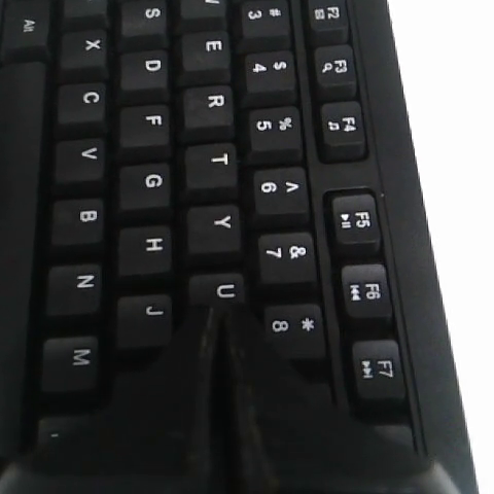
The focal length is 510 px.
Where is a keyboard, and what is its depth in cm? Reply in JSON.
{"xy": [150, 160], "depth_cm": 14.7}
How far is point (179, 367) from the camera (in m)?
0.085
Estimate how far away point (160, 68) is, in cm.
15.4
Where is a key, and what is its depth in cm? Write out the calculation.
Location: (208, 107)
Endpoints: (207, 87), (207, 141)
Apparent size = 141 - 87 = 54 px
Real size: about 1.7 cm
Depth = focal length * real size / apparent size = 510 * 1.7 / 54 = 16.1 cm
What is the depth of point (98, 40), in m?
0.159
